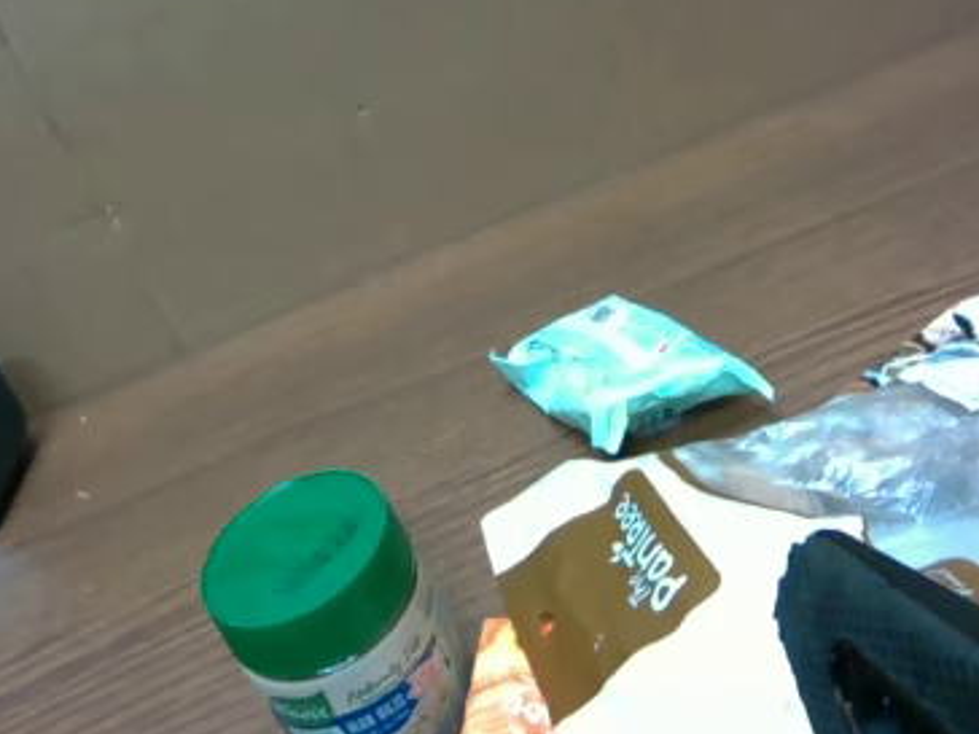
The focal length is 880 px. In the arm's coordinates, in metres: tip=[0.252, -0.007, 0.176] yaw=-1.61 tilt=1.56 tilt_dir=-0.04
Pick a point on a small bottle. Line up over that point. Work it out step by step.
Small bottle: at (321, 603)
Where the gripper would land: below the image
Gap right in the image ≈ -0.063 m
Gap up in the image ≈ 0.113 m
Image right, in the arm's axes = (cos(yaw), sin(yaw)) = (cos(-1.61), sin(-1.61)) = (-0.039, -0.999)
Image up, in the arm's axes = (-sin(yaw), cos(yaw)) = (0.999, -0.039)
Move = gap right · image right + gap up · image up = -0.063 · (-0.039, -0.999) + 0.113 · (0.999, -0.039) = (0.115, 0.059) m
New position = tip + move = (0.252, -0.007) + (0.115, 0.059) = (0.367, 0.052) m
Length of the move = √(0.115² + 0.059²) = 0.129 m
Lined up already (within 0.02 m)? 0.129 ≥ 0.02, so no
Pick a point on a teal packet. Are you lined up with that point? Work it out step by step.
Teal packet: at (614, 367)
Where the gripper would land: below the image
Gap right in the image ≈ 0.043 m
Gap up in the image ≈ 0.259 m
Image right, in the arm's axes = (cos(yaw), sin(yaw)) = (cos(-1.61), sin(-1.61)) = (-0.039, -0.999)
Image up, in the arm's axes = (-sin(yaw), cos(yaw)) = (0.999, -0.039)
Move = gap right · image right + gap up · image up = 0.043 · (-0.039, -0.999) + 0.259 · (0.999, -0.039) = (0.257, -0.053) m
New position = tip + move = (0.252, -0.007) + (0.257, -0.053) = (0.509, -0.060) m
Length of the move = √(0.257² + (-0.053)²) = 0.262 m
Lined up (within 0.02 m)? 0.262 ≥ 0.02, so no
